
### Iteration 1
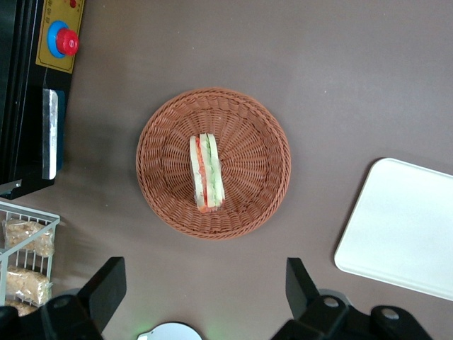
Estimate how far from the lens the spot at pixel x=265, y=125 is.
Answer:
around 0.500 meters
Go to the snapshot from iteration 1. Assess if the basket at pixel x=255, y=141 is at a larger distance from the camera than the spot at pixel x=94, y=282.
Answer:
yes

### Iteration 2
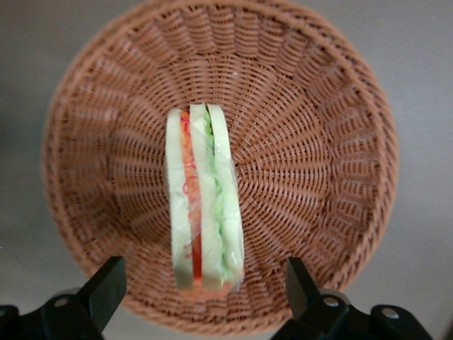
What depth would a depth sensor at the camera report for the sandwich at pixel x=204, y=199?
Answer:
around 0.175 meters

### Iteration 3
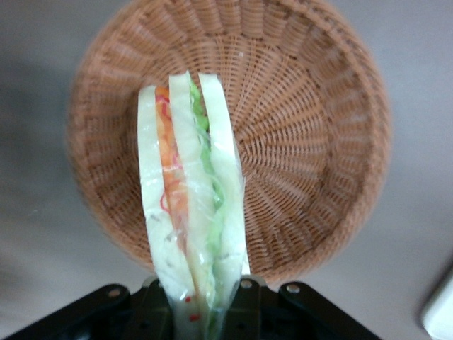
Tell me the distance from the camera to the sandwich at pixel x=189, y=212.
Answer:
around 0.107 meters
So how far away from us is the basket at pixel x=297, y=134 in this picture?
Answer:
around 0.276 meters

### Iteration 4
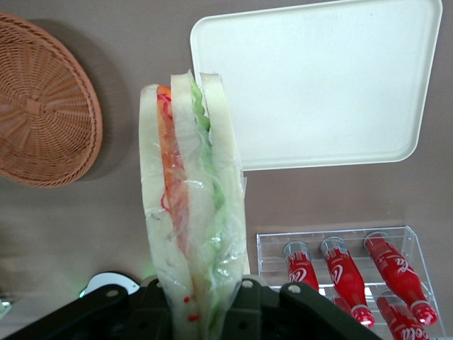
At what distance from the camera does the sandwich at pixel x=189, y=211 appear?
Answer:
around 0.104 meters
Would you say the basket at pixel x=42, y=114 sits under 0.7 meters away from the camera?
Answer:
yes
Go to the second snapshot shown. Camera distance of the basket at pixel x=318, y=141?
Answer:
around 0.254 meters
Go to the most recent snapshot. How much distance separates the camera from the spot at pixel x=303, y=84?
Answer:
around 0.465 meters
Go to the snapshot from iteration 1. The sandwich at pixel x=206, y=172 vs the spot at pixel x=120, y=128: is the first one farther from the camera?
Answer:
no
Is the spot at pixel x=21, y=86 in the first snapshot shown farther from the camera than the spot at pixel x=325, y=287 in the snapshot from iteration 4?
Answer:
no
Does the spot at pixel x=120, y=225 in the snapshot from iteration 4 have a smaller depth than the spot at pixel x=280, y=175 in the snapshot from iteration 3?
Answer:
no
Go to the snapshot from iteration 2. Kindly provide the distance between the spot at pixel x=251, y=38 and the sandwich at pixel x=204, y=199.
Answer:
around 0.141 meters
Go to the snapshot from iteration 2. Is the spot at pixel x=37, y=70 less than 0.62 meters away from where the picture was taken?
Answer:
yes
